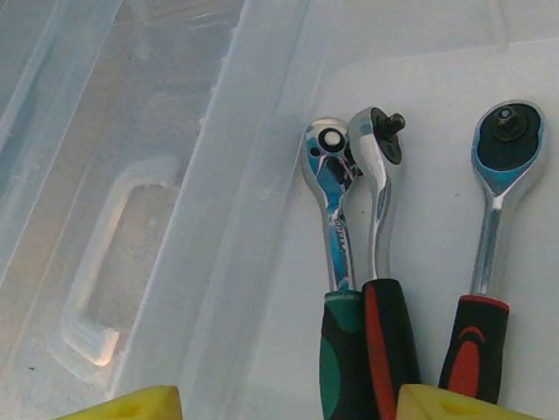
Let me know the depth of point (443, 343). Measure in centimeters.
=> It's 18.6 centimeters away.
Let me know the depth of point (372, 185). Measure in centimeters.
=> It's 21.6 centimeters away.
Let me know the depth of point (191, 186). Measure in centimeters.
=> It's 19.5 centimeters away.
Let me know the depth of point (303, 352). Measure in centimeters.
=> It's 21.5 centimeters away.
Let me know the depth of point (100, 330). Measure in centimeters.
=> It's 28.3 centimeters away.
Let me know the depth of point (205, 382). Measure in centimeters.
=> It's 22.9 centimeters away.
